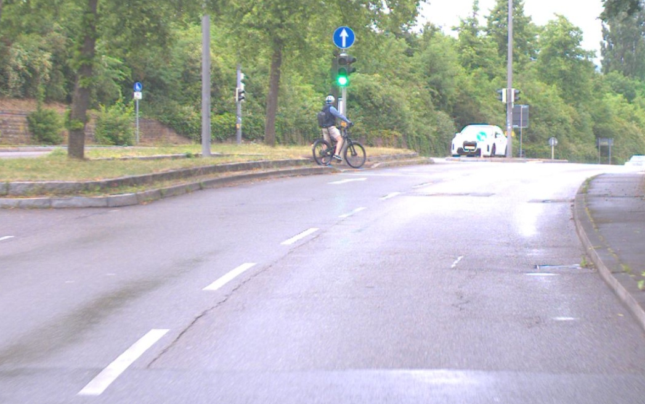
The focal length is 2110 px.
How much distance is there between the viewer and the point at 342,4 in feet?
187

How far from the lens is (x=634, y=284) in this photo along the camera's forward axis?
17.3m

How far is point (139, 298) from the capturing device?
16.3 meters

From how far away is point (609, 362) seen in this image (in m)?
13.0

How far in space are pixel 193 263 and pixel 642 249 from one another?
14.3ft

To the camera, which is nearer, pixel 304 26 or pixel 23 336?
pixel 23 336

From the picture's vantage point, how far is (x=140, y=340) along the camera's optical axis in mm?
13569

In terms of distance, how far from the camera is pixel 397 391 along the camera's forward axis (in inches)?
443

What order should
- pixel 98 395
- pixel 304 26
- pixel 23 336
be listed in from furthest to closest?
pixel 304 26, pixel 23 336, pixel 98 395

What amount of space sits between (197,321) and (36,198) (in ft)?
48.9

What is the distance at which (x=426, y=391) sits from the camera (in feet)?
37.1

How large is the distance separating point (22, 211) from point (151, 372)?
1646cm

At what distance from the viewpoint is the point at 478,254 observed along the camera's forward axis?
2181 centimetres

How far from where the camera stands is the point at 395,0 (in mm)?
68460

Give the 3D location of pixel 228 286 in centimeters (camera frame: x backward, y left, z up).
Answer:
(-1757, 78, -69)

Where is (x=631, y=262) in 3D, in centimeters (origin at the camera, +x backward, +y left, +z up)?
(-1898, -278, -54)

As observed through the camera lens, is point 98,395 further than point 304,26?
No

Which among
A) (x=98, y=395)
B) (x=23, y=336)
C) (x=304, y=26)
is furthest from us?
(x=304, y=26)

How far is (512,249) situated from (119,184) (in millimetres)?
10088

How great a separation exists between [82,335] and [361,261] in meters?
6.52

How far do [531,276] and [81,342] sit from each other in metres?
6.55

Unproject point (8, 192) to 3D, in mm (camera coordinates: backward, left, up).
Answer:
(-29715, 4404, 139)
